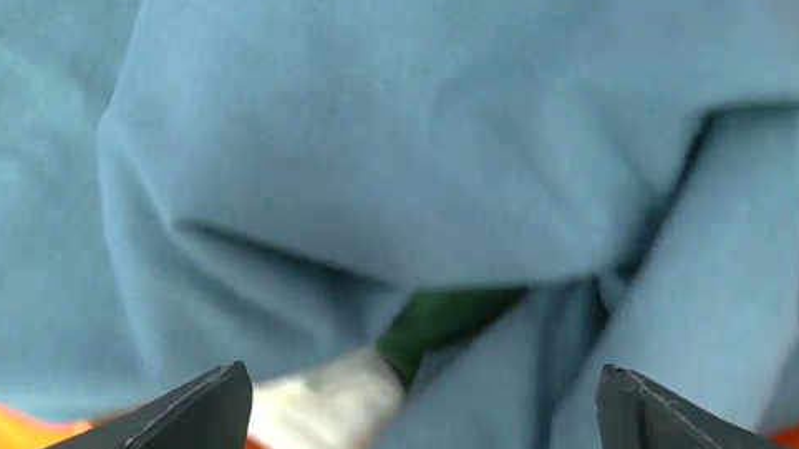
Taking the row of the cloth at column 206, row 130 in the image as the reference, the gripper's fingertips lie below it.
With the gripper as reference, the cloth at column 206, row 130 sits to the left.
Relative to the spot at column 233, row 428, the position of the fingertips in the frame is higher.
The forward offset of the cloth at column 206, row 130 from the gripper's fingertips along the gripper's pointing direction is 44 mm.
